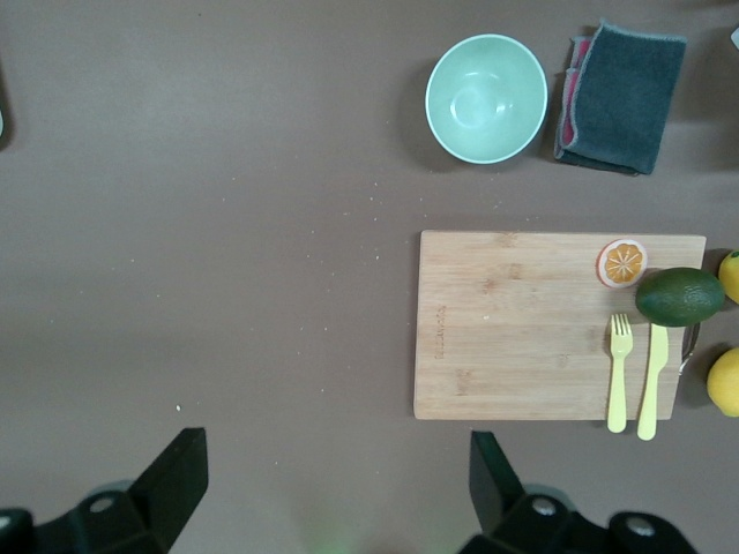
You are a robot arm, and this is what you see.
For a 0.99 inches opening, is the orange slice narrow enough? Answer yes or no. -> No
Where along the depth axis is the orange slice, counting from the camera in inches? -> Approximately 20.0 inches
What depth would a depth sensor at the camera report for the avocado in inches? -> Approximately 18.5 inches
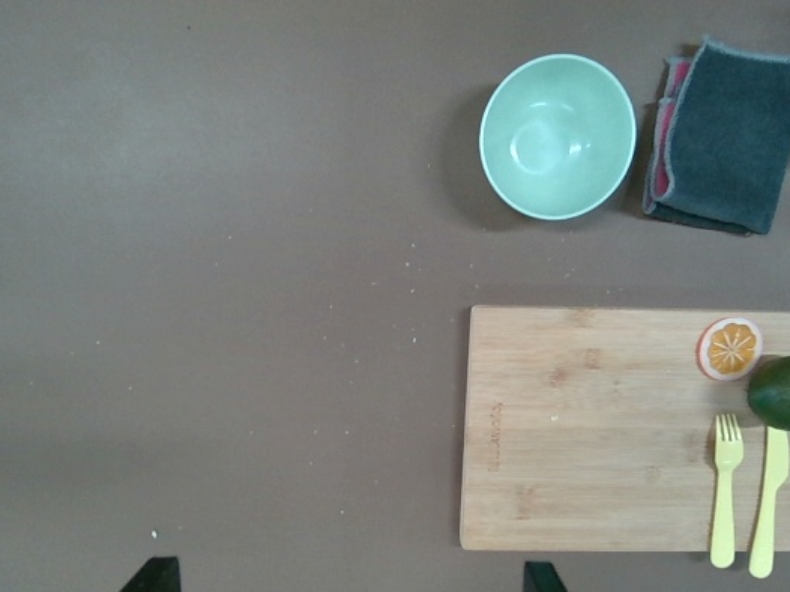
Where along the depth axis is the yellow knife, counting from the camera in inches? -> Approximately 21.1 inches
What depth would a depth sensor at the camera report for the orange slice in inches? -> Approximately 20.2 inches
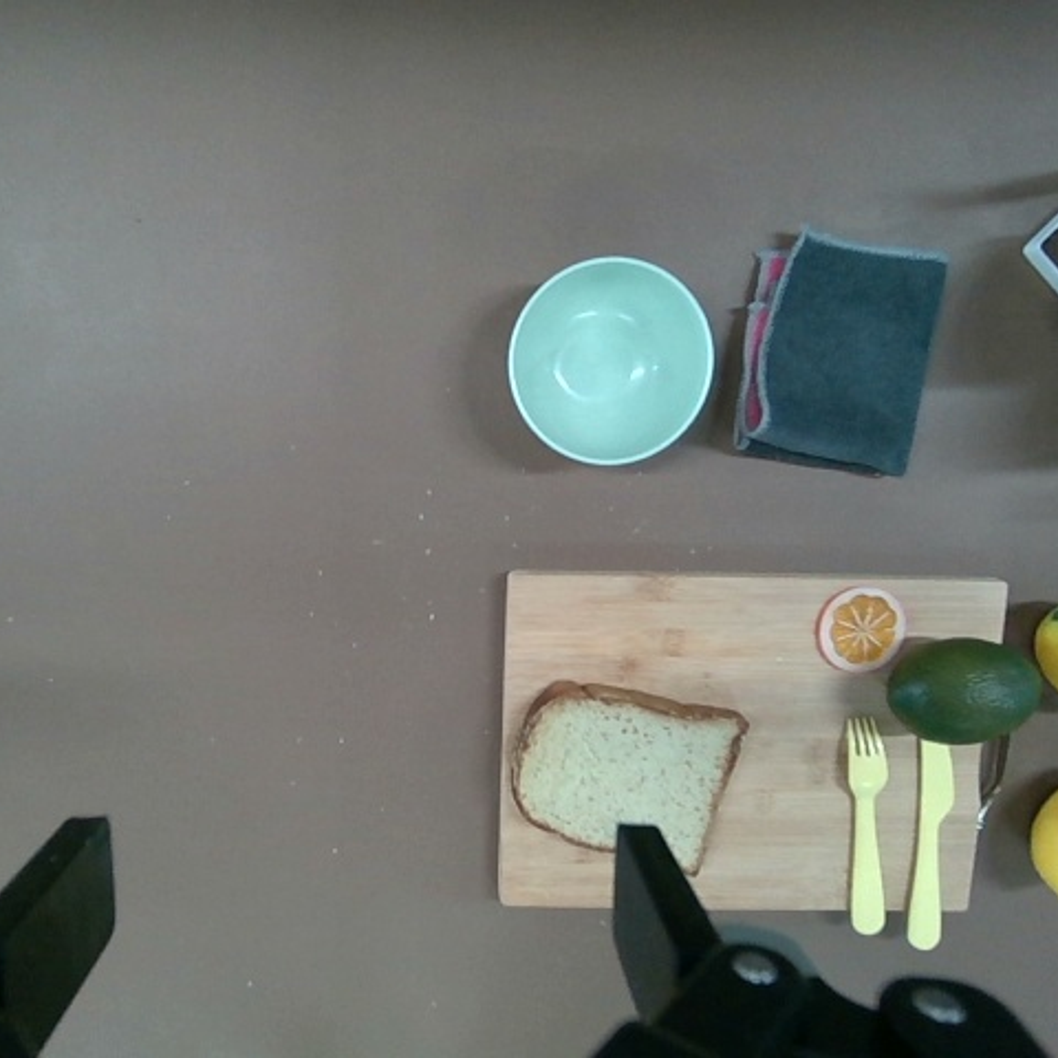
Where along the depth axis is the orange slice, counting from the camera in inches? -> Approximately 21.8 inches
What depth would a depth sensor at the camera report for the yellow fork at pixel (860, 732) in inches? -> Approximately 22.2 inches
